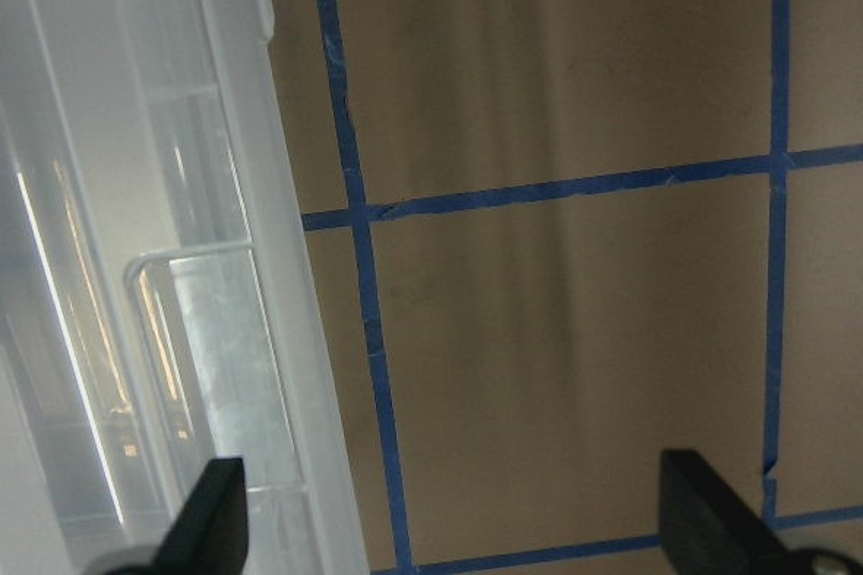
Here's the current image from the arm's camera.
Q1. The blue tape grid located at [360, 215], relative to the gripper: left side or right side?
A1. left

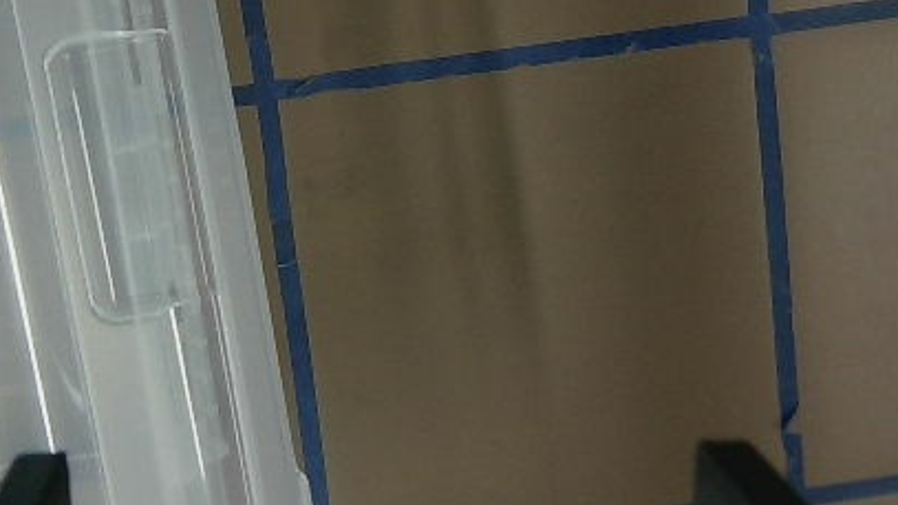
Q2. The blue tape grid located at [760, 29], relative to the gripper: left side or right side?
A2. right

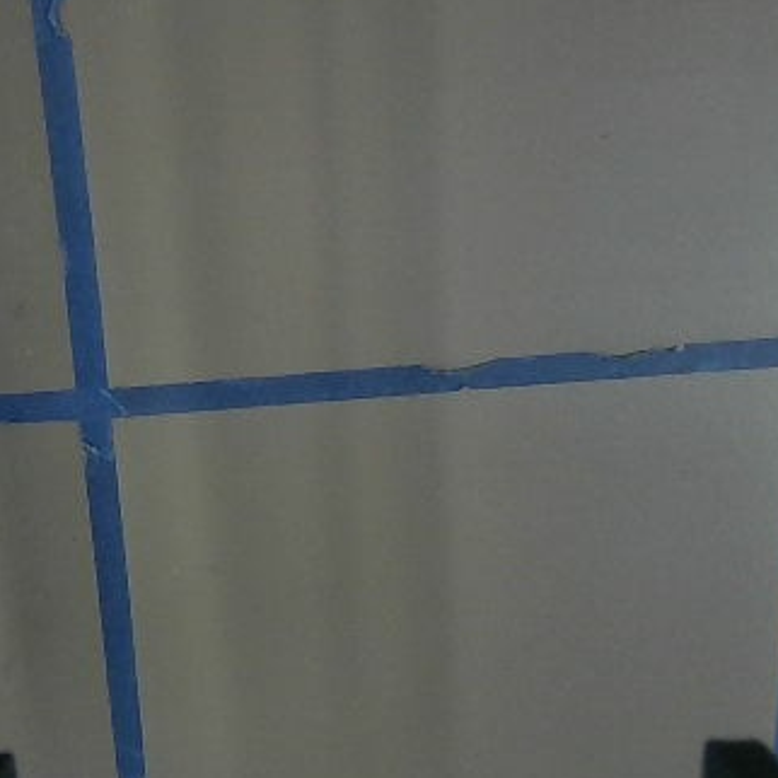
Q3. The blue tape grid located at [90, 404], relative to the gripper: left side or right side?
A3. left

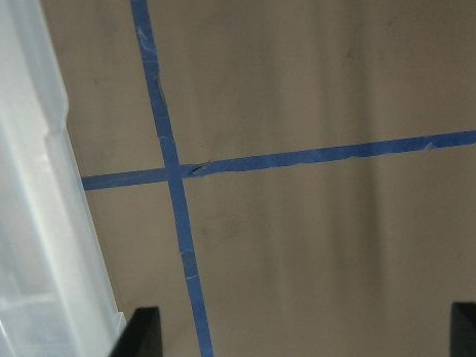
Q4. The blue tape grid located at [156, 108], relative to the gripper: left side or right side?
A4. left

